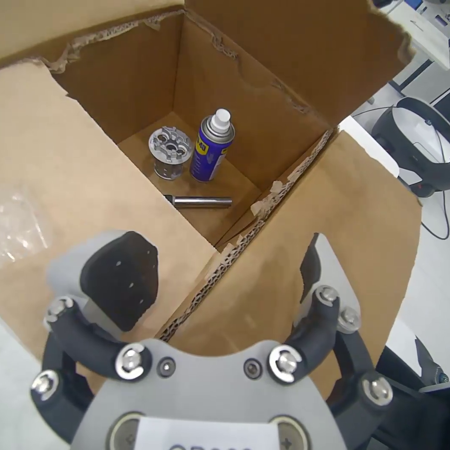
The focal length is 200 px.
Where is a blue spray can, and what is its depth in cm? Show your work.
Location: (210, 147)
Edges: (196, 141), (227, 149)
Apparent size = √((227 − 196)² + (149 − 141)²) = 32 px
True size ≈ 4.1 cm
Depth = focal length × true size ÷ apparent size = 200 × 4.1 ÷ 32 = 25.6 cm
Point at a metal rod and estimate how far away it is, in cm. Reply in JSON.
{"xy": [199, 201], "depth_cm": 30.5}
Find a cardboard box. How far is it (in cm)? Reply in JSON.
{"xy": [129, 93], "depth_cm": 27.2}
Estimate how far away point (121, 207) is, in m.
0.129
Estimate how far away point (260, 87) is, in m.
0.240
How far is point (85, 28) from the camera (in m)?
0.175
